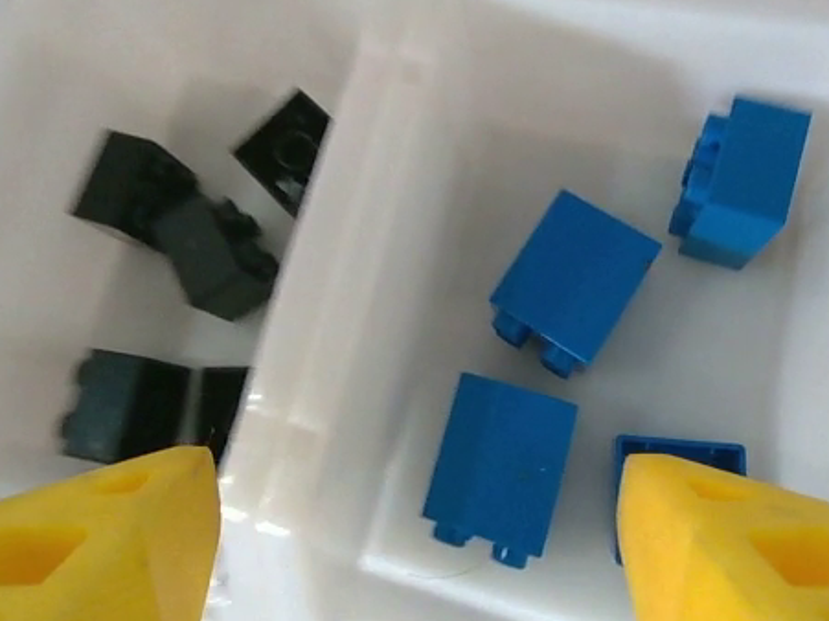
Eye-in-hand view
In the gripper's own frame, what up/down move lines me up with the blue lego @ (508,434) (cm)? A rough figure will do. Go 6cm down.
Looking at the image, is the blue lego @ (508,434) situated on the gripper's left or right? Right, as far as I can tell.
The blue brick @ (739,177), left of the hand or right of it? It's right for the blue brick @ (739,177).
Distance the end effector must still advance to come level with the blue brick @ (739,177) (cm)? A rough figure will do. Roughly 10cm ahead of the tips.
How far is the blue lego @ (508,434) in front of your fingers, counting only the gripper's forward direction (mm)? That'd be 75mm.
